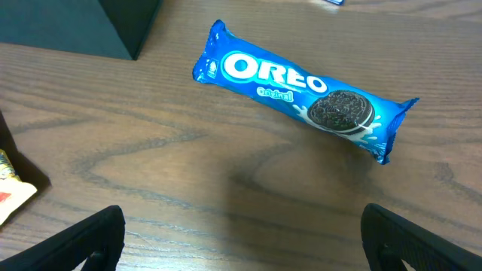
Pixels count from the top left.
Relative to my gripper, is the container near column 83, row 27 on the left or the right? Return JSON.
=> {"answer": "left"}
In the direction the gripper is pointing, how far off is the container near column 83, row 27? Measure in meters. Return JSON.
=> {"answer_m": 0.167}
